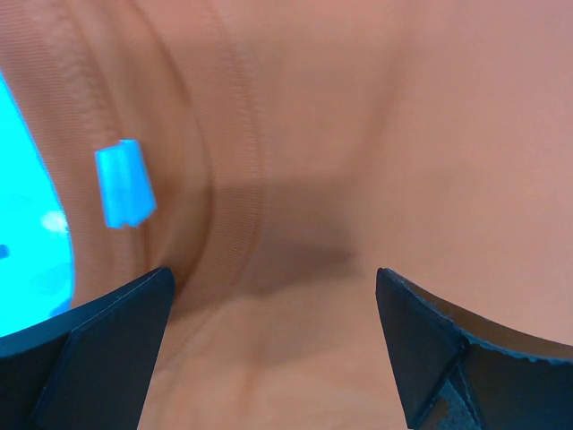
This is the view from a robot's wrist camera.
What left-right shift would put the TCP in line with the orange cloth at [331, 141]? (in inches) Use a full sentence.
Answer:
The lateral shift required before the jaws line up with the orange cloth is 1.0 inches right.
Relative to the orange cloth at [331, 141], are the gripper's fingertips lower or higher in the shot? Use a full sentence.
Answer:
The gripper's fingertips are lower in the shot.
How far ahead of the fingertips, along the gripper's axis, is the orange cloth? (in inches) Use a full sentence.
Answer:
Along where the gripper points, the separation between its tips and the orange cloth is 1.7 inches.
